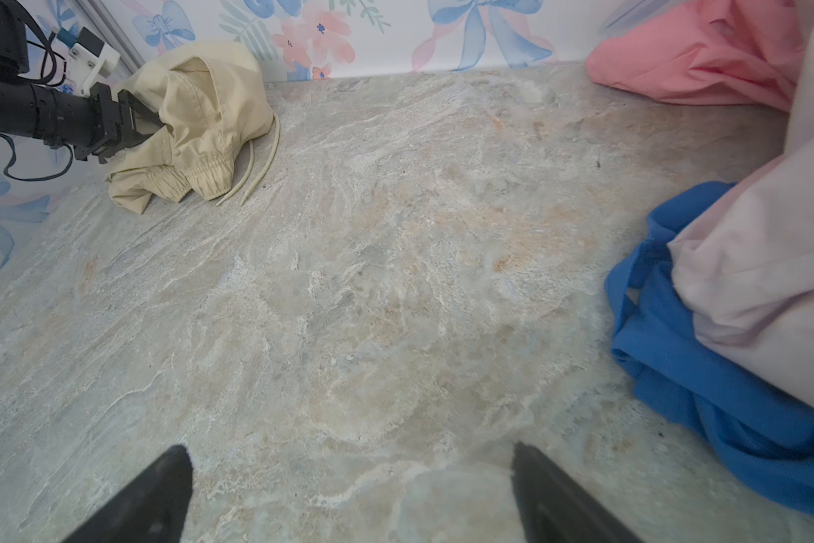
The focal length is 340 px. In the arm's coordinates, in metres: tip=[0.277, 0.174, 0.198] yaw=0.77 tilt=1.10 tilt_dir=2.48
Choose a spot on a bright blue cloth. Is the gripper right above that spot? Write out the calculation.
Bright blue cloth: at (712, 387)
Spot straight below the gripper: (422, 500)
Gap right in the picture ≈ 0.179 m
Gap up in the picture ≈ 0.047 m
Picture right, in the arm's axes = (cos(yaw), sin(yaw)) = (cos(0.77), sin(0.77)) = (0.718, 0.696)
Picture up, in the arm's axes = (-sin(yaw), cos(yaw)) = (-0.696, 0.718)
Move = gap right × picture right + gap up × picture up = 0.179 × (0.718, 0.696) + 0.047 × (-0.696, 0.718) = (0.096, 0.158) m
Goal = tip + move = (0.277, 0.174) + (0.096, 0.158) = (0.373, 0.332) m
Length of the move = √(0.096² + 0.158²) = 0.185 m
Lined up (within 0.02 m)? 0.185 ≥ 0.02, so no
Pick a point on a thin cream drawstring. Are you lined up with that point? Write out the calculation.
Thin cream drawstring: at (266, 169)
Spot straight below the gripper: (422, 500)
Gap right in the picture ≈ -0.172 m
Gap up in the picture ≈ 0.373 m
Picture right, in the arm's axes = (cos(yaw), sin(yaw)) = (cos(0.77), sin(0.77)) = (0.718, 0.696)
Picture up, in the arm's axes = (-sin(yaw), cos(yaw)) = (-0.696, 0.718)
Move = gap right × picture right + gap up × picture up = -0.172 × (0.718, 0.696) + 0.373 × (-0.696, 0.718) = (-0.383, 0.148) m
Goal = tip + move = (0.277, 0.174) + (-0.383, 0.148) = (-0.106, 0.322) m
Length of the move = √((-0.383)² + 0.148²) = 0.411 m
Lined up (within 0.02 m)? 0.411 ≥ 0.02, so no
